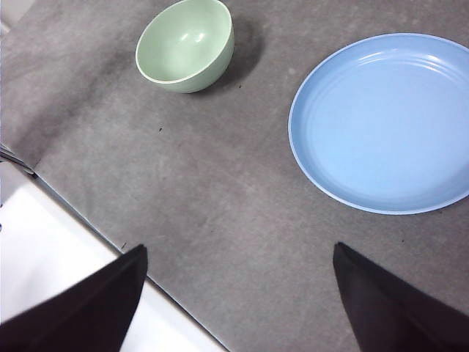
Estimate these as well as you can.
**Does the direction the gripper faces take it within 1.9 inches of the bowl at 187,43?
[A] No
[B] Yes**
[A] No

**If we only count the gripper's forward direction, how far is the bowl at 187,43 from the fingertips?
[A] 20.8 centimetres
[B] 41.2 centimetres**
[B] 41.2 centimetres

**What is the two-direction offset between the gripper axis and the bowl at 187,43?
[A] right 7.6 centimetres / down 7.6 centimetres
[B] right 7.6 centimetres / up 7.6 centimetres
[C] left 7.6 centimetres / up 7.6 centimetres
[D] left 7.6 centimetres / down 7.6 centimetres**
[C] left 7.6 centimetres / up 7.6 centimetres

